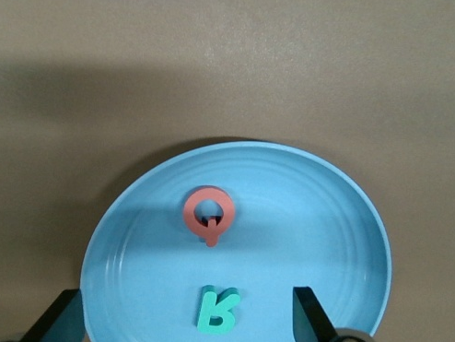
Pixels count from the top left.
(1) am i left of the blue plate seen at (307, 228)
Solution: Yes
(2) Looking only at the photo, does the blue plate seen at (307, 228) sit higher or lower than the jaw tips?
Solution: Higher
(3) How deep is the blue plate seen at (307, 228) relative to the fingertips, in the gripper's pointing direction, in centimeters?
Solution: 7.5 cm
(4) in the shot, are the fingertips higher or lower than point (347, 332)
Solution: Higher
